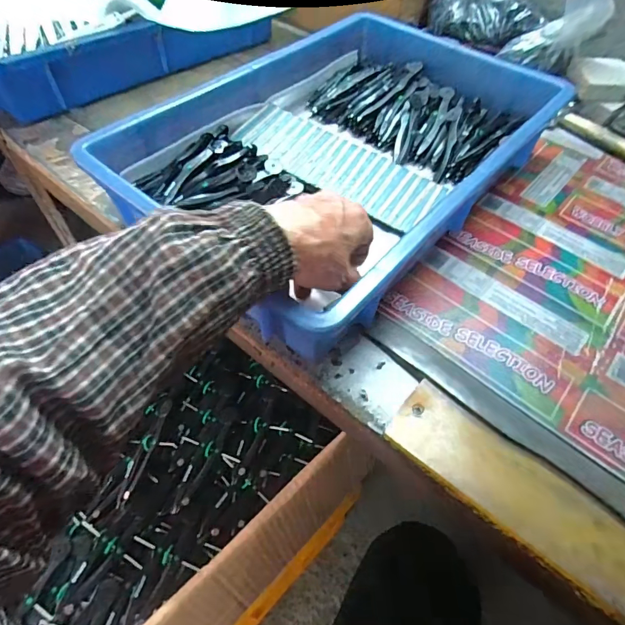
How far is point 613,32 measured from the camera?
593 millimetres

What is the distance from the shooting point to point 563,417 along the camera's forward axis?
12.26 inches

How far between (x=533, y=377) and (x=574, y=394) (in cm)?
3.0

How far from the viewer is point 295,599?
0.766 m

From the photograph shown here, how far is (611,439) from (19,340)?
14.48 inches

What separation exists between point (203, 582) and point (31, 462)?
0.876 ft

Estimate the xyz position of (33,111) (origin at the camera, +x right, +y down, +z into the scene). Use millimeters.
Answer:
(-337, -242, 501)

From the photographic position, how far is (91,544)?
1.304ft

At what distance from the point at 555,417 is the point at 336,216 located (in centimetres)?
21.9

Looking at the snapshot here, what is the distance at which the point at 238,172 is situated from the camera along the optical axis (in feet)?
1.324

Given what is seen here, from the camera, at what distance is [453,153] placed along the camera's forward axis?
0.466 metres

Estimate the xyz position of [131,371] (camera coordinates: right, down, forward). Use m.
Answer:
(-0.082, 0.027, 0.189)

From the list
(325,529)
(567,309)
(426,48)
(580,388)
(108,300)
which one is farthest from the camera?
(325,529)

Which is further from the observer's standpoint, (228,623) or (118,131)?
(228,623)

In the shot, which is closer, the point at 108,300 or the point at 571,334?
the point at 108,300

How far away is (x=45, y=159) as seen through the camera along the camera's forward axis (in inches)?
18.53

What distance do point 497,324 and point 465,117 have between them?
0.278 metres

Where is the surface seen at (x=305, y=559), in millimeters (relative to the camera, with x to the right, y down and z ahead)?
(-15, 472, 794)

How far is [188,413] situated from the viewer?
48.2cm

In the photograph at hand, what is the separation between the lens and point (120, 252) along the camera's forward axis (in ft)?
0.629

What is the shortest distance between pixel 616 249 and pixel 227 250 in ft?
1.354

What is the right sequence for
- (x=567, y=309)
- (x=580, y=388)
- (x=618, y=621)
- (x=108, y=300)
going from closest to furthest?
(x=108, y=300), (x=618, y=621), (x=580, y=388), (x=567, y=309)

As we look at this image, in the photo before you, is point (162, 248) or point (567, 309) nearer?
point (162, 248)
